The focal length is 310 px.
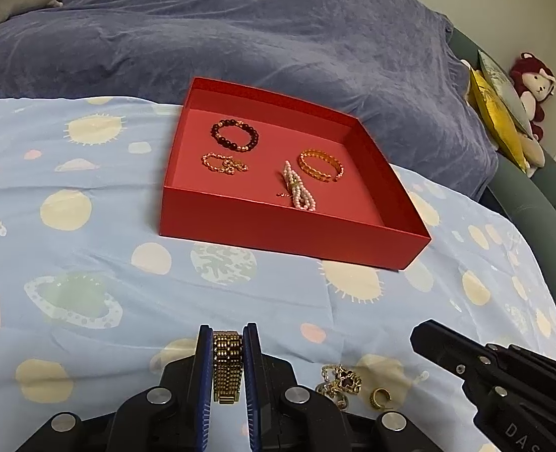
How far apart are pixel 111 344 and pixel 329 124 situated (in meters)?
0.395

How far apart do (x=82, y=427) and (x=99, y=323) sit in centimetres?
12.0

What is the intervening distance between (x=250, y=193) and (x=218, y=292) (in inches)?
4.83

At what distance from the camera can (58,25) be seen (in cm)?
57.3

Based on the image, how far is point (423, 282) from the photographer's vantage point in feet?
1.020

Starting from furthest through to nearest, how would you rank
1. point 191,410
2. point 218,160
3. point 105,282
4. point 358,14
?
point 358,14 > point 218,160 > point 105,282 > point 191,410

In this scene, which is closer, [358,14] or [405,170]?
[405,170]

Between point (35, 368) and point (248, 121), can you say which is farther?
point (248, 121)

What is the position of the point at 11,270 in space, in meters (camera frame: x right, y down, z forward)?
(-0.181, 0.026, 0.156)

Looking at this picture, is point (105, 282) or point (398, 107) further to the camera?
point (398, 107)

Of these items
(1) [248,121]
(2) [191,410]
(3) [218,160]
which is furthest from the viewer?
(1) [248,121]

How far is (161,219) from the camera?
0.713ft

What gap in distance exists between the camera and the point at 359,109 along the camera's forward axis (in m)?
0.855

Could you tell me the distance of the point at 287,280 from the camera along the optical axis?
0.244m

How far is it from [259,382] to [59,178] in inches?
10.02

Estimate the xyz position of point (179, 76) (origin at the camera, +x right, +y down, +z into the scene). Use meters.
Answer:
(-0.235, -0.388, 0.706)

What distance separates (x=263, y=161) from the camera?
0.353 m

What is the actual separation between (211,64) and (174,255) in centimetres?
66.5

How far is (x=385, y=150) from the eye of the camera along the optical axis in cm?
92.3

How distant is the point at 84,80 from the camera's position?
0.641m

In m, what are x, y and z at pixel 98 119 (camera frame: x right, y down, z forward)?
(-0.202, -0.130, 0.305)

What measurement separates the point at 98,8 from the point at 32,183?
973mm

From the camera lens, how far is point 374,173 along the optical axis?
0.378m
